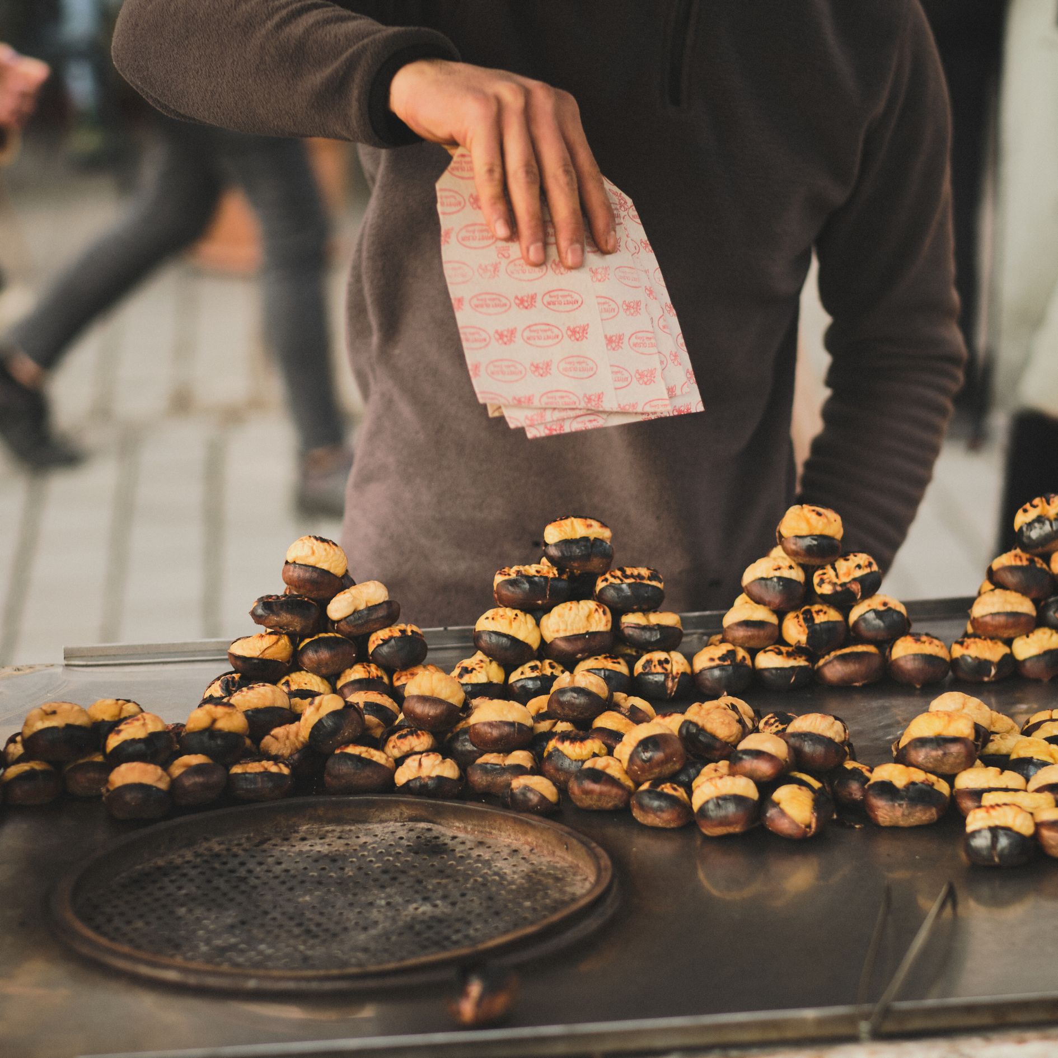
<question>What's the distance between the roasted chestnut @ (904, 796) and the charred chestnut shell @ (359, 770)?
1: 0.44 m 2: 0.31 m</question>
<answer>2</answer>
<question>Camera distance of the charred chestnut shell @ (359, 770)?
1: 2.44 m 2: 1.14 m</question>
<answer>2</answer>
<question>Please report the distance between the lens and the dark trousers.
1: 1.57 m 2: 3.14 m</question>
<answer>2</answer>
